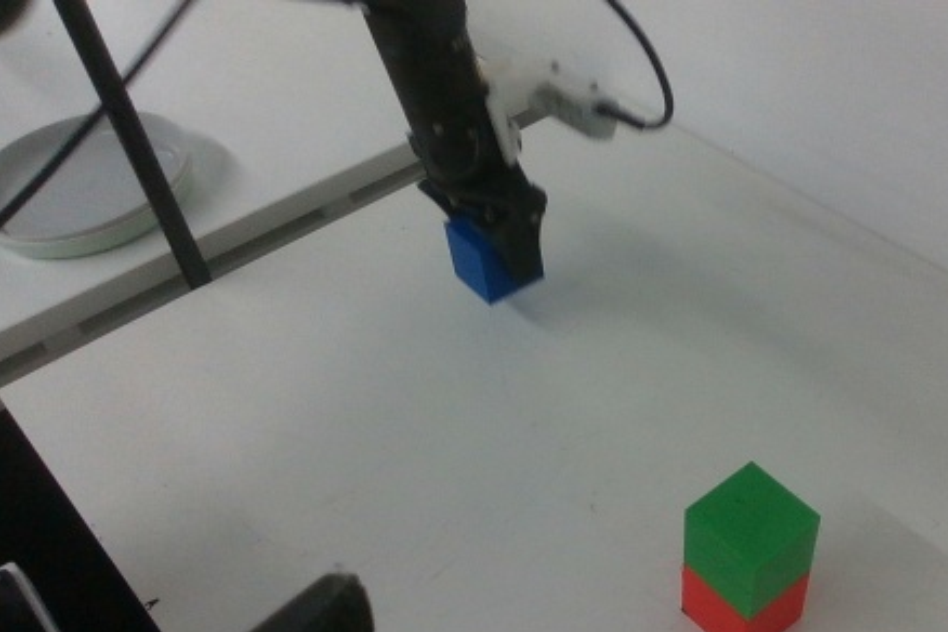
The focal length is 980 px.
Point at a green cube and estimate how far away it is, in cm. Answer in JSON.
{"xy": [747, 522], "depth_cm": 49.3}
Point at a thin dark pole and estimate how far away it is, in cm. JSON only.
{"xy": [200, 273], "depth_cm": 76.2}
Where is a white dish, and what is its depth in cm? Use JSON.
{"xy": [85, 215], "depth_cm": 81.7}
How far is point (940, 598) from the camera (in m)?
0.580
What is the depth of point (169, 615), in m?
0.586
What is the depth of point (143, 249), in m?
0.793
